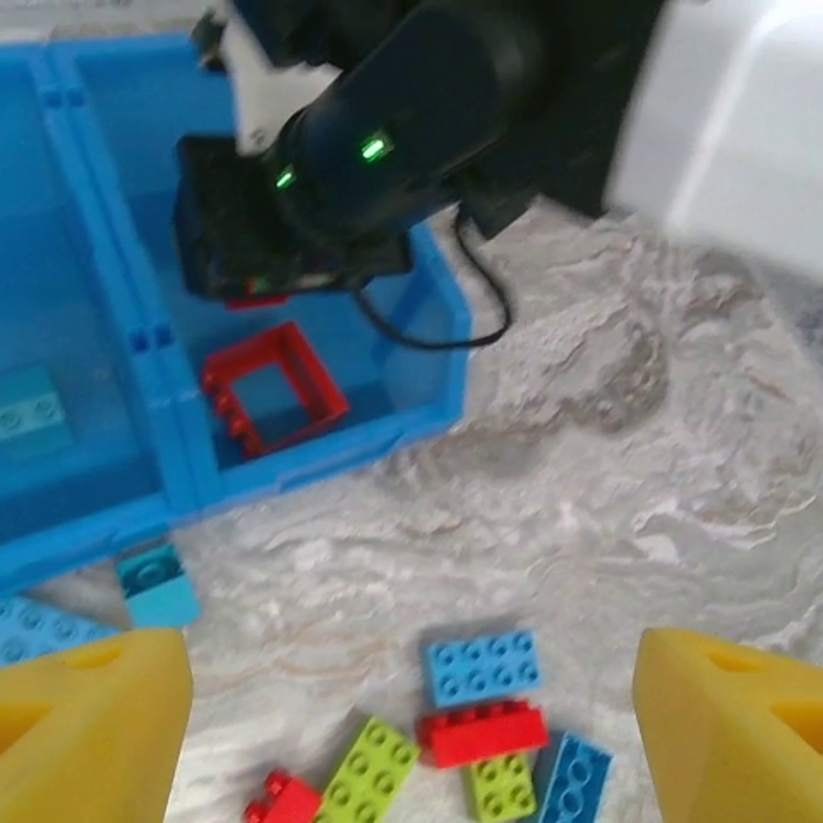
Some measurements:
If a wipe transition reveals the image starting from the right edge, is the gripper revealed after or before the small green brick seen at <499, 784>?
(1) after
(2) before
1

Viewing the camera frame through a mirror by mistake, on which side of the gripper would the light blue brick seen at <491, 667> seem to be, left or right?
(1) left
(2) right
1

